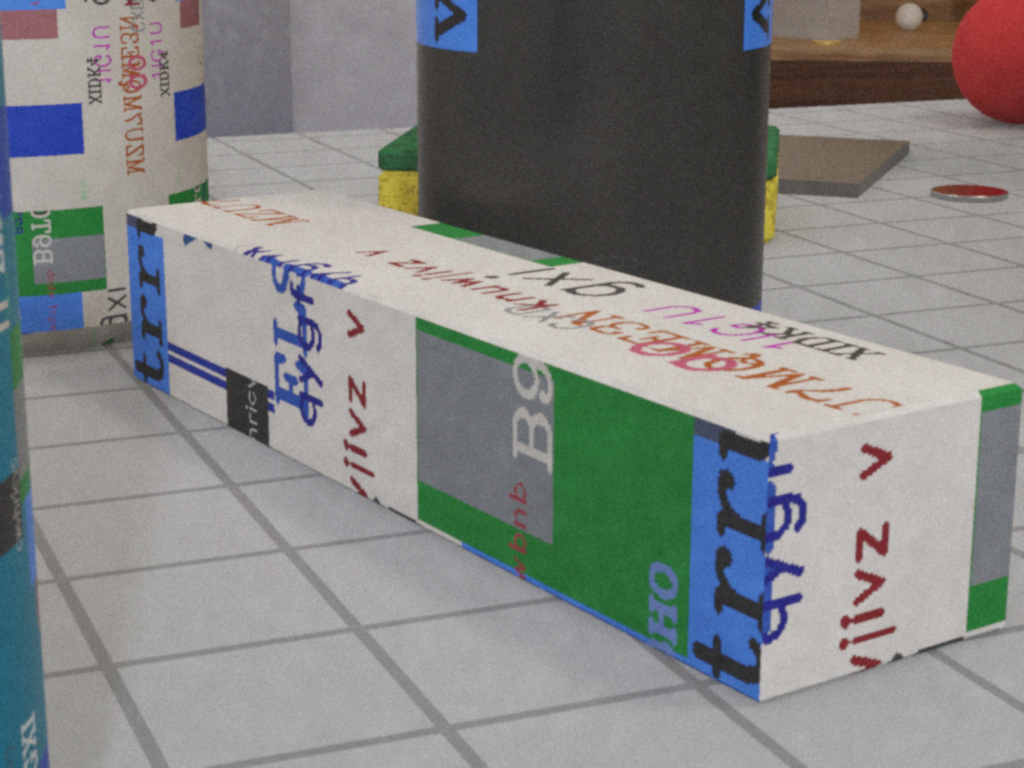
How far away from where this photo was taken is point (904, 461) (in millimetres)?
249

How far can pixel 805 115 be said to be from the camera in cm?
82.4

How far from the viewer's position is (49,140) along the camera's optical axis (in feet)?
1.325

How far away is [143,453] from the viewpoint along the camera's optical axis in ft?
1.142

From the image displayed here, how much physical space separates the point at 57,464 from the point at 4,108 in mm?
189

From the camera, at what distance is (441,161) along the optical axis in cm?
39.2

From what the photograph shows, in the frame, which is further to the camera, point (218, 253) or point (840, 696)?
point (218, 253)

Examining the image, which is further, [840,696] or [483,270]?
[483,270]

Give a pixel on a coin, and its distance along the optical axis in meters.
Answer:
[969,193], 0.615 meters

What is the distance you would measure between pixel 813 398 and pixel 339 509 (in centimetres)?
9.7

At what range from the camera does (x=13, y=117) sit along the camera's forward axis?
40.0 cm

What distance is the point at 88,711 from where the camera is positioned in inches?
9.52

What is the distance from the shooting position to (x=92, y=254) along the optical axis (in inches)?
16.30

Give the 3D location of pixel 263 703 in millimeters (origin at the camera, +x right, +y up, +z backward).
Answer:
(-31, -40, -244)

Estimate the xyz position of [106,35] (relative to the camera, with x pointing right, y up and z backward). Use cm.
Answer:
(-8.5, 7.3, -40.6)

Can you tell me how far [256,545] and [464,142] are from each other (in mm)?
115

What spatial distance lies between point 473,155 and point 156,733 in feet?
0.576

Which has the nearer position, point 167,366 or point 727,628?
point 727,628
